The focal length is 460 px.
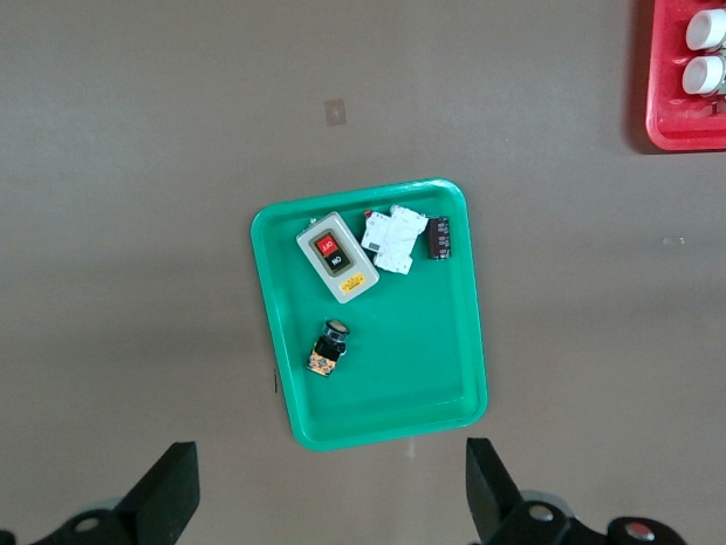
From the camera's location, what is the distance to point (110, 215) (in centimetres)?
56.5

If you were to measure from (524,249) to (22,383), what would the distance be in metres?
0.69

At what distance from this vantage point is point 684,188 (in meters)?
0.59

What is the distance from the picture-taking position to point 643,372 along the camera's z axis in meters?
0.64

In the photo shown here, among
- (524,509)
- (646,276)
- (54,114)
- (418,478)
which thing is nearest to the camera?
(524,509)

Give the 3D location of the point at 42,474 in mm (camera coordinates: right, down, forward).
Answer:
(-447, 282, 626)

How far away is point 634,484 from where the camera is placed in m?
0.67

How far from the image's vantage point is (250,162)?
560 millimetres

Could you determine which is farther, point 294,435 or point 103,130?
point 294,435

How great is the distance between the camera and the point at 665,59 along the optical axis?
21.87 inches

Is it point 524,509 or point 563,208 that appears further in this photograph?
point 563,208

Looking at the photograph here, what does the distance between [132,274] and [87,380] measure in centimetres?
16.2

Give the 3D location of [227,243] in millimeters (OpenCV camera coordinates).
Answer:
(-172, -37, 578)

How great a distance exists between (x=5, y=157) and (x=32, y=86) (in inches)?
3.64

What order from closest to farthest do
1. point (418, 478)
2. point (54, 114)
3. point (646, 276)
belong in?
1. point (54, 114)
2. point (646, 276)
3. point (418, 478)

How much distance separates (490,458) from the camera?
131 millimetres

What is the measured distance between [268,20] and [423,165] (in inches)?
9.82

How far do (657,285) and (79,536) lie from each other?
696 mm

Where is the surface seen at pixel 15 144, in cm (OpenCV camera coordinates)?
(-41.8, -15.4, 54.4)

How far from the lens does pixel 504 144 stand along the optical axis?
1.871ft

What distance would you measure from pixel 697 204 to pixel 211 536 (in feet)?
2.69

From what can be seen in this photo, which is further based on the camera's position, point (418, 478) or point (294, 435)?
point (418, 478)

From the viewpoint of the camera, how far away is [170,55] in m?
0.53
